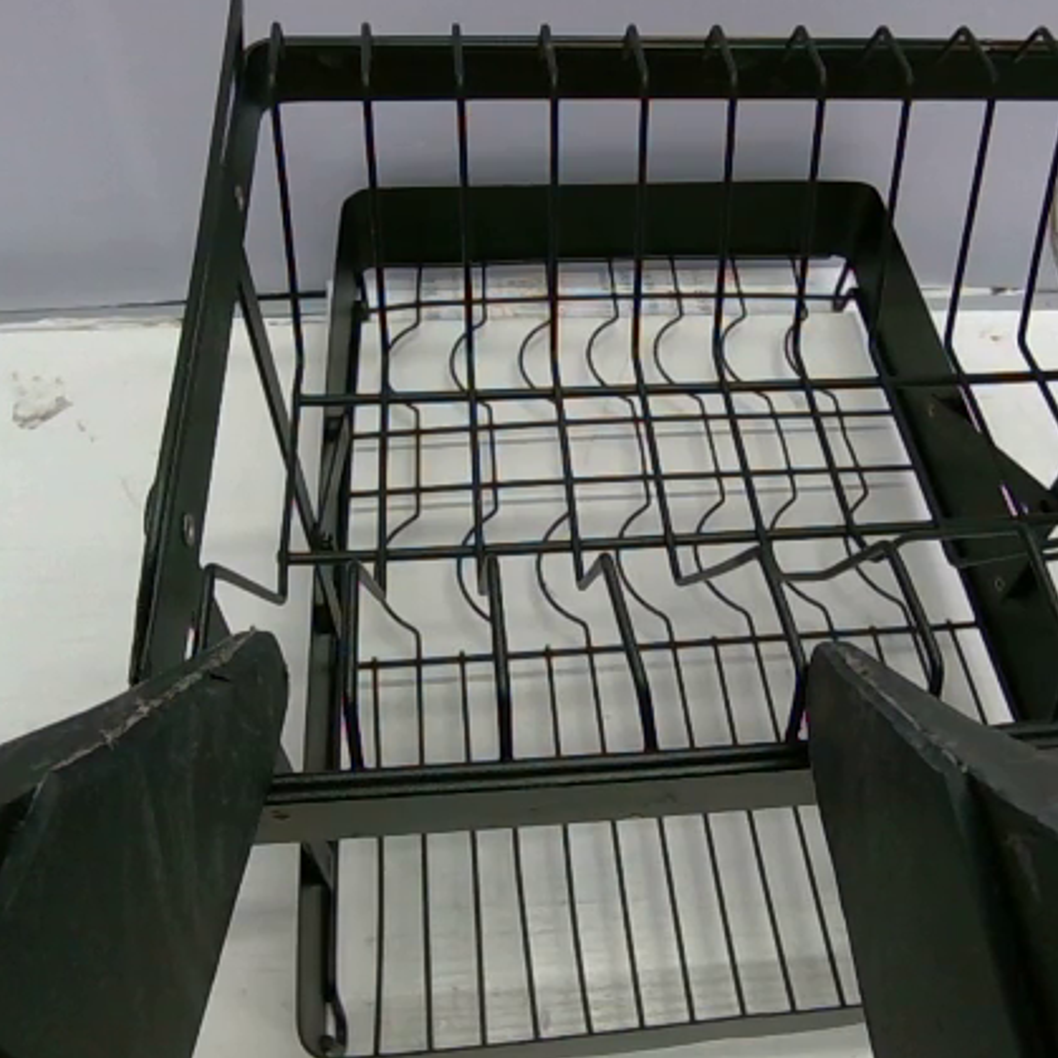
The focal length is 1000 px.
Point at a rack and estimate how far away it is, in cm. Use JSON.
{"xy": [662, 433], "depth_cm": 49.1}
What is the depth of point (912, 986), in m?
0.101
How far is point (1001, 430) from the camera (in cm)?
51.7
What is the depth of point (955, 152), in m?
0.535
